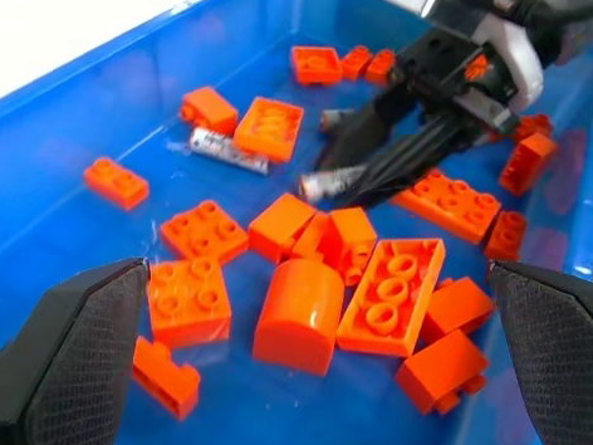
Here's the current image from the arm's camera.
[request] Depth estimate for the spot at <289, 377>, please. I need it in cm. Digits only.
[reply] 20
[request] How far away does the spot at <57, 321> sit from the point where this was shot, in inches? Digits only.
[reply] 3
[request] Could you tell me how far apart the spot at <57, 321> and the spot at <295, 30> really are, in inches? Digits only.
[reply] 14
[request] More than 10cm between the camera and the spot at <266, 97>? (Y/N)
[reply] Y.
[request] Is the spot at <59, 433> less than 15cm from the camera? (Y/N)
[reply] Y.
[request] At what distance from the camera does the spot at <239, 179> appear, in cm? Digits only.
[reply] 27
